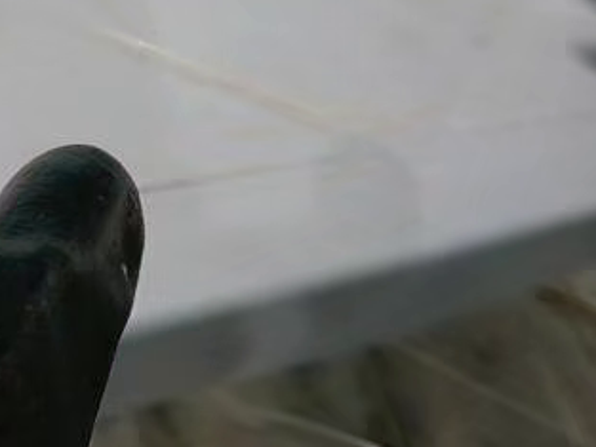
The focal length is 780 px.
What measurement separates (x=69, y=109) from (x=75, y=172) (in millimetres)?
95

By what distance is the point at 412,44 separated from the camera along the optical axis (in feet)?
0.750

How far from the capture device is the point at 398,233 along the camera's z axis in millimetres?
182

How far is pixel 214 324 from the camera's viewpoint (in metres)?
0.161

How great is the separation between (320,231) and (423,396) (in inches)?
32.82

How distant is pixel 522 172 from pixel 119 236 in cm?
14.0

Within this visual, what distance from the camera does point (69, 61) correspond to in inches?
7.54

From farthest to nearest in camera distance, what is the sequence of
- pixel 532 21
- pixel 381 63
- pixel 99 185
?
1. pixel 532 21
2. pixel 381 63
3. pixel 99 185

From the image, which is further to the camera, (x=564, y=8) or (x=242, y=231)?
(x=564, y=8)

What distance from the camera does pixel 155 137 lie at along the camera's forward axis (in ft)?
0.599

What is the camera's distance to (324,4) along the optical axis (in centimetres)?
23.0

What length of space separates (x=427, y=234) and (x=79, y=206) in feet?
0.367

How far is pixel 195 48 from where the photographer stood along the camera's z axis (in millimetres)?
205

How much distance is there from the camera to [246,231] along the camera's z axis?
17.3cm

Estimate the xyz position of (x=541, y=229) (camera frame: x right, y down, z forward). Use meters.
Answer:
(0.062, 0.002, 0.193)

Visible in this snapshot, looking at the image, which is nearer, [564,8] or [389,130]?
[389,130]

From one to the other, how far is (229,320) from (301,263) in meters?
0.021

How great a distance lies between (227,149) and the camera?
18.6 centimetres

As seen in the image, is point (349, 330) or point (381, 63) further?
point (381, 63)

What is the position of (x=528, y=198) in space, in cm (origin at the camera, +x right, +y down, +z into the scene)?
(6.0, -0.6, 19.9)

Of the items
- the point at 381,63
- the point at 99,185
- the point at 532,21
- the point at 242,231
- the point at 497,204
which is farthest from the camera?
the point at 532,21

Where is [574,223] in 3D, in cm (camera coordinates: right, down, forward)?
(7.3, 0.0, 19.9)

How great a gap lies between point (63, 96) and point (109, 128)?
0.014 m
